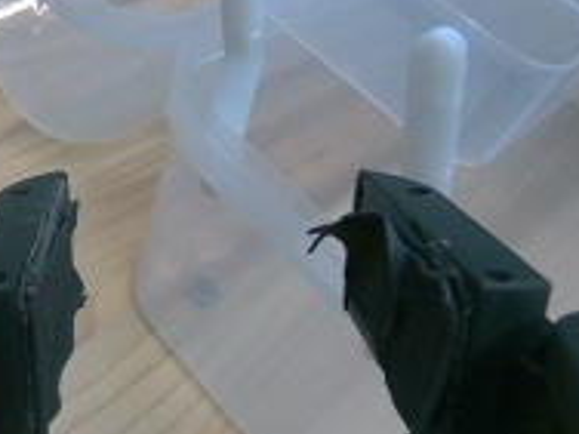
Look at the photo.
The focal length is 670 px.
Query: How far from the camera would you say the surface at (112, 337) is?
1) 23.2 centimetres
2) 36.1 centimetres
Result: 1
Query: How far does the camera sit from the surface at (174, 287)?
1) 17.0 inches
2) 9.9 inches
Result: 2
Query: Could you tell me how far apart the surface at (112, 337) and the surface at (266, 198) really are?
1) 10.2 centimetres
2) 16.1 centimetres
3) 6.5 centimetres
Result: 1
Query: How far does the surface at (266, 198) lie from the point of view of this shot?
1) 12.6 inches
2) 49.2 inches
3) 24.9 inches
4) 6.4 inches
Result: 4
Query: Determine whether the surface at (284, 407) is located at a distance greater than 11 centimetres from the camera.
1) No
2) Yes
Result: 2
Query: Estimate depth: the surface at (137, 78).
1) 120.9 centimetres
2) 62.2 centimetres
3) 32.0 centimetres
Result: 3
